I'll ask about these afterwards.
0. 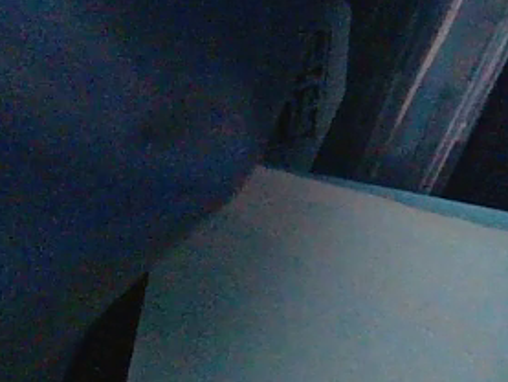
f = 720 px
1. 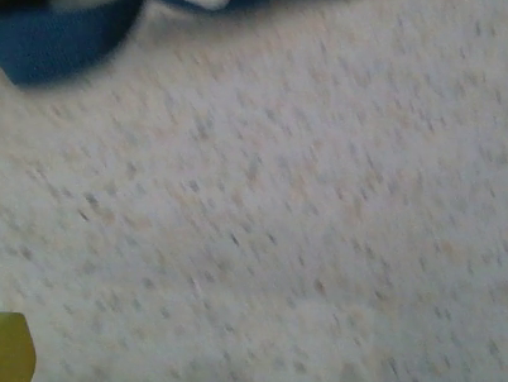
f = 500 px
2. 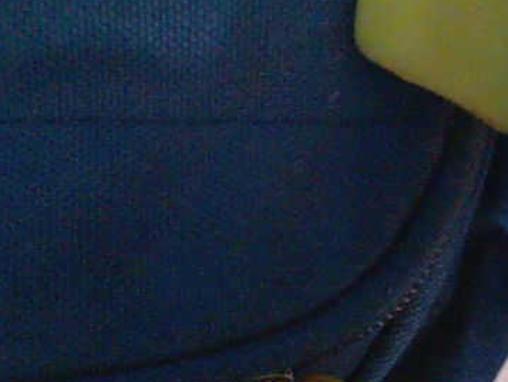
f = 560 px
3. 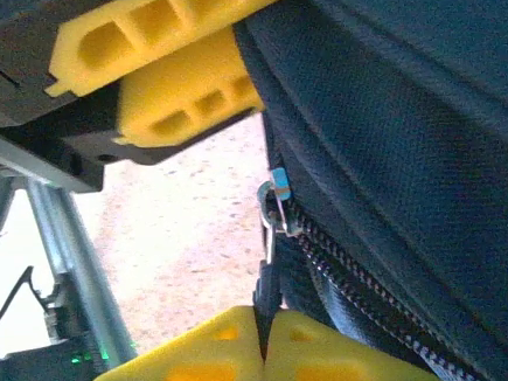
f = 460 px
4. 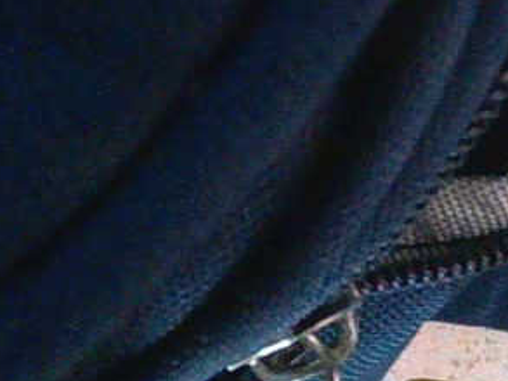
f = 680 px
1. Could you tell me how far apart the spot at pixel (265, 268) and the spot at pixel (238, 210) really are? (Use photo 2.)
0.9cm
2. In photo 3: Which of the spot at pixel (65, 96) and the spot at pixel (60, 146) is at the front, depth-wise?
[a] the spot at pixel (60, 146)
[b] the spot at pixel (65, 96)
[b]
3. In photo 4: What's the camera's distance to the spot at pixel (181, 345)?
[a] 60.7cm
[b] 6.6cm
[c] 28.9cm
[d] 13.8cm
[b]
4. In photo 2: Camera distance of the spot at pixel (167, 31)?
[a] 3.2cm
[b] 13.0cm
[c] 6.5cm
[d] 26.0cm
[c]
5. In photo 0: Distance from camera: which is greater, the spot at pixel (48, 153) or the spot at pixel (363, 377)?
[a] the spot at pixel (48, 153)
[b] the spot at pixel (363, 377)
[b]
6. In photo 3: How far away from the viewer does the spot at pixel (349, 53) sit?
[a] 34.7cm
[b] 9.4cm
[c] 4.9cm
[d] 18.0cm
[b]
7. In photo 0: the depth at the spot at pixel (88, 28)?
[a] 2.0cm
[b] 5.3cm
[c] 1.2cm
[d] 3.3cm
[b]
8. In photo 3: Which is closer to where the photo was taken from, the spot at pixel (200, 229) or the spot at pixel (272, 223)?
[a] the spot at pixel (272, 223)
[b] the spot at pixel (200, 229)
[a]
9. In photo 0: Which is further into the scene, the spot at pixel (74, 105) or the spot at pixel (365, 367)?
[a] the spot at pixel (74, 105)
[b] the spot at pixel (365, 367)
[b]
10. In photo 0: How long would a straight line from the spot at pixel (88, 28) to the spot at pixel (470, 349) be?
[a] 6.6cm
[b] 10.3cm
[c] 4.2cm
[a]
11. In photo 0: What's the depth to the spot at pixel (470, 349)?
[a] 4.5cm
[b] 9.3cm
[b]
